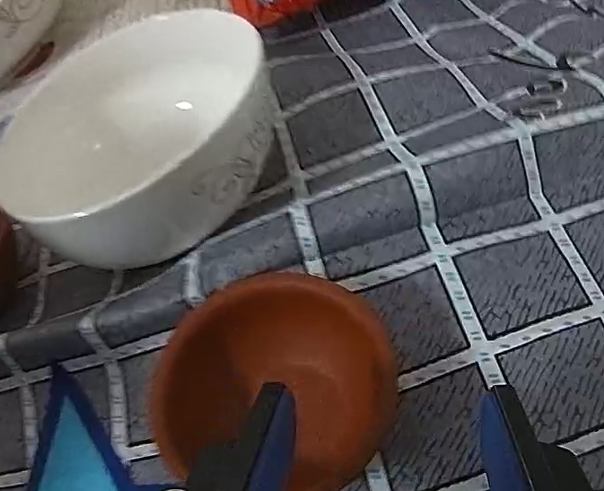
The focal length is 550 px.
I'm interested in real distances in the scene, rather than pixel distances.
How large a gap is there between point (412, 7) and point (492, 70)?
81 millimetres

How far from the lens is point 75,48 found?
38.5 centimetres

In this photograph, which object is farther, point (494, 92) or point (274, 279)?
point (494, 92)

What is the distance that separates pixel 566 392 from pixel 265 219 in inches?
4.58

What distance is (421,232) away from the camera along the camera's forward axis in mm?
192

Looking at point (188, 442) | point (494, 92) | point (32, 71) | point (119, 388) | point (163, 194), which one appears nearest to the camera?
point (188, 442)

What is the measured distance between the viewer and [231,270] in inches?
7.42

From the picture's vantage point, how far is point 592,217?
0.585 ft

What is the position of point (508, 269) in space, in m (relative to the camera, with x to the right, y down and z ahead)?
(0.068, 0.008, 0.175)

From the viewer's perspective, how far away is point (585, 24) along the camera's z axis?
0.240 meters

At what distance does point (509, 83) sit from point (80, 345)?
207 millimetres

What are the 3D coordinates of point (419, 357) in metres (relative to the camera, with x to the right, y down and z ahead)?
(0.036, 0.035, 0.167)

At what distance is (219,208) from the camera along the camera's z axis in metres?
0.195

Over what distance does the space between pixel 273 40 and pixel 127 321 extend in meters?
0.188

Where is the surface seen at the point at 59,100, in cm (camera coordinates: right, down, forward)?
(-11.5, -6.7, 23.7)

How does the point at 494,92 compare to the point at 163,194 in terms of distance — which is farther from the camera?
the point at 494,92

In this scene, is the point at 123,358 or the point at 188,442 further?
the point at 123,358

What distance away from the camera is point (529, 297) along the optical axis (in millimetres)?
167

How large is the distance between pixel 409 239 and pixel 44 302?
0.160 m

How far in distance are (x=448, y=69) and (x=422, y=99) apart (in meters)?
0.025

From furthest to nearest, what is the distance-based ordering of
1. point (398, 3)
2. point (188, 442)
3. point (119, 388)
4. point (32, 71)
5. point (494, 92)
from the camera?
point (32, 71) > point (398, 3) > point (494, 92) > point (119, 388) > point (188, 442)

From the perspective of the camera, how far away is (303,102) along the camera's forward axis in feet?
0.822

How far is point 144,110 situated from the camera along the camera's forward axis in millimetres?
248
